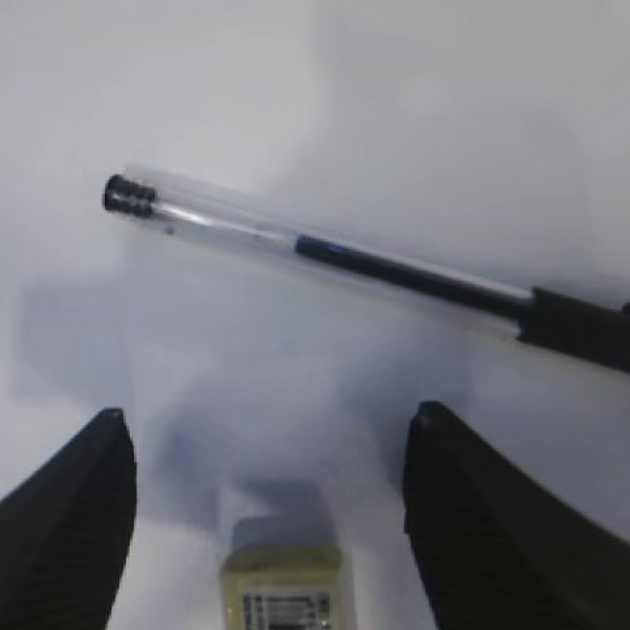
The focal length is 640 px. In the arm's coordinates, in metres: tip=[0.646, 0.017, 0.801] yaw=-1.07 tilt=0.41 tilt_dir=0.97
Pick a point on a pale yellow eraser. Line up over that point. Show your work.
Pale yellow eraser: pixel (282, 583)
Where the gripper would land: (271, 415)
Offset right in the image ≈ 0.004 m
Offset up in the image ≈ -0.026 m
Image right, in the arm's axes = (cos(yaw), sin(yaw)) = (cos(-1.07), sin(-1.07)) = (0.480, -0.877)
Image up, in the arm's axes = (-sin(yaw), cos(yaw)) = (0.877, 0.480)
Move = offset right × image right + offset up × image up = 0.004 × (0.480, -0.877) + (-0.026) × (0.877, 0.480) = (-0.021, -0.016) m
New position = tip + move = (0.646, 0.017) + (-0.021, -0.016) = (0.625, 0.001) m
Length of the move = √((-0.021)² + (-0.016)²) = 0.026 m
Lined up before moving (within 0.02 m)? 0.026 ≥ 0.02, so no
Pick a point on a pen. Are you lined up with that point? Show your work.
Pen: pixel (374, 269)
Where the gripper would land: (271, 415)
Offset right in the image ≈ 0.019 m
Offset up in the image ≈ 0.029 m
Image right, in the arm's axes = (cos(yaw), sin(yaw)) = (cos(-1.07), sin(-1.07)) = (0.480, -0.877)
Image up, in the arm's axes = (-sin(yaw), cos(yaw)) = (0.877, 0.480)
Move = offset right × image right + offset up × image up = 0.019 × (0.480, -0.877) + 0.029 × (0.877, 0.480) = (0.035, -0.003) m
New position = tip + move = (0.646, 0.017) + (0.035, -0.003) = (0.681, 0.014) m
Length of the move = √(0.035² + (-0.003)²) = 0.035 m
Lined up (within 0.02 m)? 0.035 ≥ 0.02, so no
